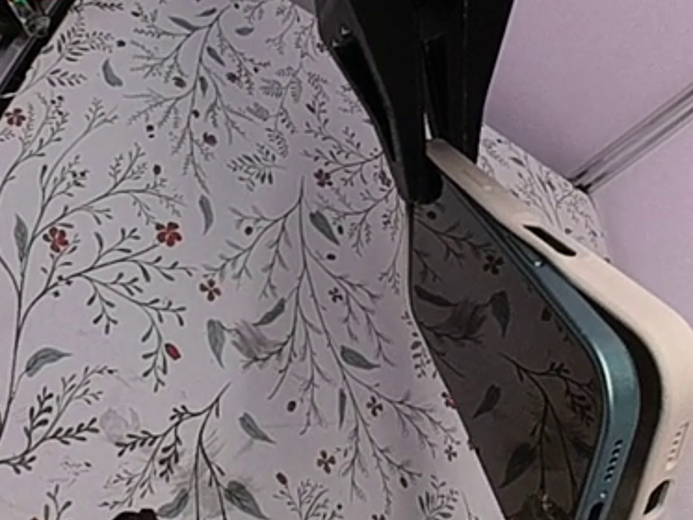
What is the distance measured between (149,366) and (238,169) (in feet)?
0.589

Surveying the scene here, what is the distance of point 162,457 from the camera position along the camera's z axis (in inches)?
12.84

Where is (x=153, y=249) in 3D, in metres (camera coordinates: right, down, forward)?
(-0.122, -0.006, 0.389)

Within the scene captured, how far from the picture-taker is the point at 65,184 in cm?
36.8

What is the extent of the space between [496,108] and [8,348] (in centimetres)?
70.4

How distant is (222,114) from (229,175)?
5.9cm

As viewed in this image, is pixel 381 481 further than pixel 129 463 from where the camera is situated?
Yes

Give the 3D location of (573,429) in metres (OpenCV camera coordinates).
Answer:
(0.044, 0.034, 0.116)

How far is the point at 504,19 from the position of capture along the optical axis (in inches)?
7.57

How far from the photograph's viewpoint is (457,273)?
18.6 centimetres

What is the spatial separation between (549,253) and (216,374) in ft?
0.912

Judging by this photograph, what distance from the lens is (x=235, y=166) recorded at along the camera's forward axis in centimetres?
46.8

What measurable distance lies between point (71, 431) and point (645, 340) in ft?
0.944

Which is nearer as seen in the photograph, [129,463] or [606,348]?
[606,348]

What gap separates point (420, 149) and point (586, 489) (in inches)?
4.90

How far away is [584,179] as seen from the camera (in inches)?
35.78

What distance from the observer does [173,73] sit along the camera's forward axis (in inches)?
18.73

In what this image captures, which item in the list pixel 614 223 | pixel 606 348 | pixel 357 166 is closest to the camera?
pixel 606 348

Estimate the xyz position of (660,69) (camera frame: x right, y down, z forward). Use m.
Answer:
(0.428, -0.251, 0.759)

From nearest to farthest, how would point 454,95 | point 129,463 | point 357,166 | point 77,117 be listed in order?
point 454,95 → point 129,463 → point 77,117 → point 357,166

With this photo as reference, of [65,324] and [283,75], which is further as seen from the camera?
[283,75]

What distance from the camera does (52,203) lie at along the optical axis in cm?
35.8

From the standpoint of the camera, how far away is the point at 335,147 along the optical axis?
21.80 inches
